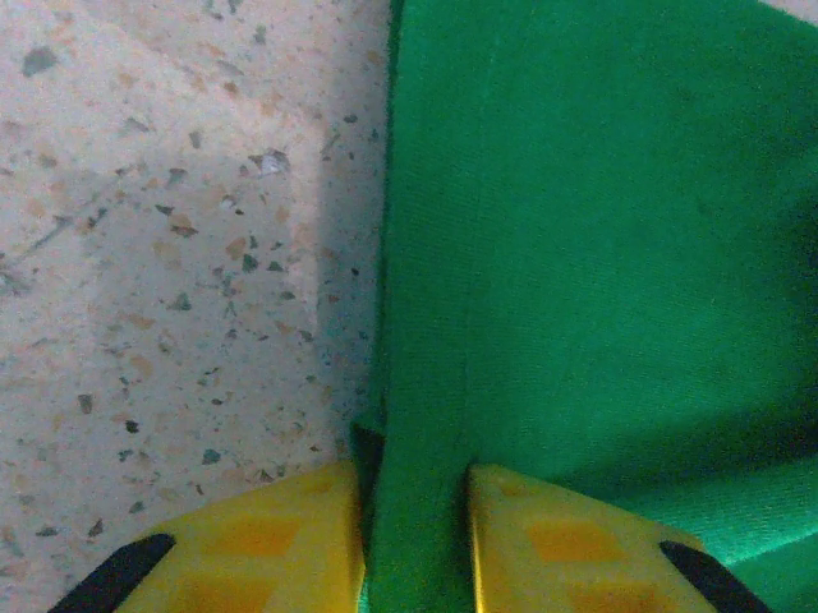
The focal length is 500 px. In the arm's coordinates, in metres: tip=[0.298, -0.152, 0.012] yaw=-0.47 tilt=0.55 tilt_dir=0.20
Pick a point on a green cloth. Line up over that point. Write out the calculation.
Green cloth: pixel (597, 305)
Where the gripper would land: (415, 488)
Gap right in the image ≈ 0.038 m
Gap up in the image ≈ 0.033 m
Image right, in the arm's axes = (cos(yaw), sin(yaw)) = (cos(-0.47), sin(-0.47)) = (0.892, -0.453)
Image up, in the arm's axes = (-sin(yaw), cos(yaw)) = (0.453, 0.892)
Move = gap right * image right + gap up * image up = 0.038 * (0.892, -0.453) + 0.033 * (0.453, 0.892) = (0.049, 0.012) m
Goal = tip + move = (0.298, -0.152) + (0.049, 0.012) = (0.347, -0.140) m
Length of the move = sqrt(0.049^2 + 0.012^2) = 0.050 m
Lined up already (within 0.02 m)? 0.050 >= 0.02, so no
